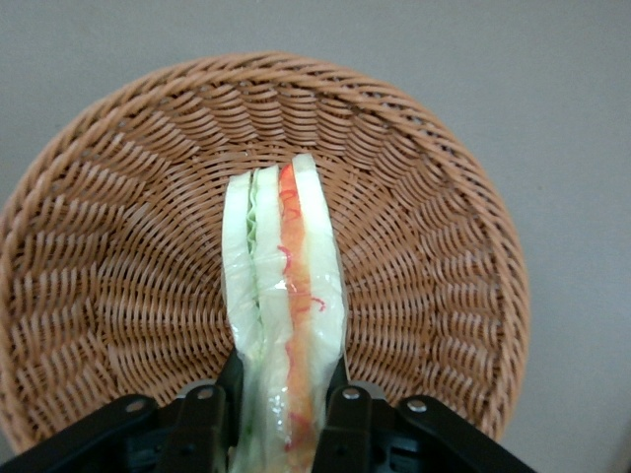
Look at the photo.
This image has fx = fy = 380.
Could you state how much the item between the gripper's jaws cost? Its cost cannot be determined from the photograph.
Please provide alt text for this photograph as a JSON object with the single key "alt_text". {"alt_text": "A black gripper holding a plastic-wrapped sandwich above a round woven basket on a plain grey surface."}
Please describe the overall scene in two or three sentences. A black two-jawed gripper enters from the bottom of the view and holds a sandwich in clear wrapping, with white bread and green and orange-red fillings visible. Behind it is a round, light brown woven basket with no other items visible inside. The basket rests on a plain grey surface.
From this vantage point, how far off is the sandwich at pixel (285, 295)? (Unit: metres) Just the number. 0.151
